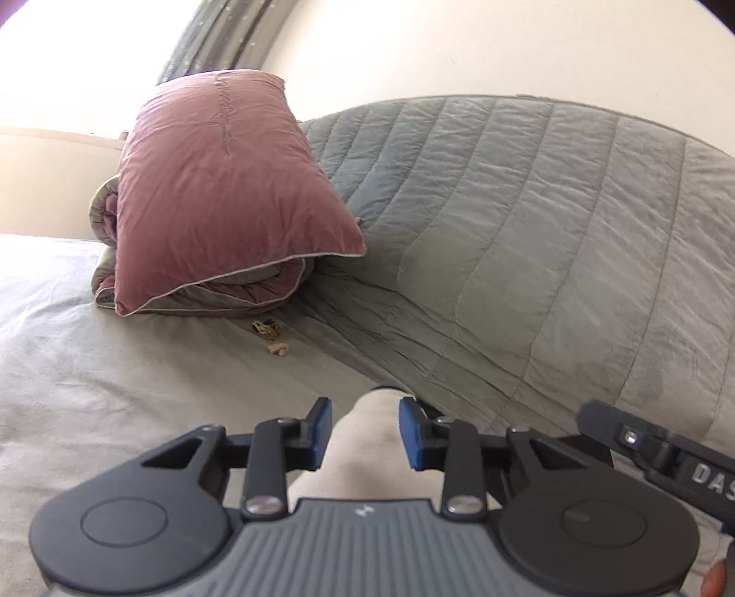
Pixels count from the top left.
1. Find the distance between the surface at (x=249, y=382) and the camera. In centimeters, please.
45.2 cm.
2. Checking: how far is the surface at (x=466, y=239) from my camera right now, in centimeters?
54.1 cm.
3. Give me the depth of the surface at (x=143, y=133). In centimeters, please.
45.8 cm.
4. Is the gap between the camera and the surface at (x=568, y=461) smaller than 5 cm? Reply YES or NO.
NO.
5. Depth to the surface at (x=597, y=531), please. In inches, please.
1.8 in.
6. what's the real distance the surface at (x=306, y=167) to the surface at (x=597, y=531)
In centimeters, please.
54.8 cm.
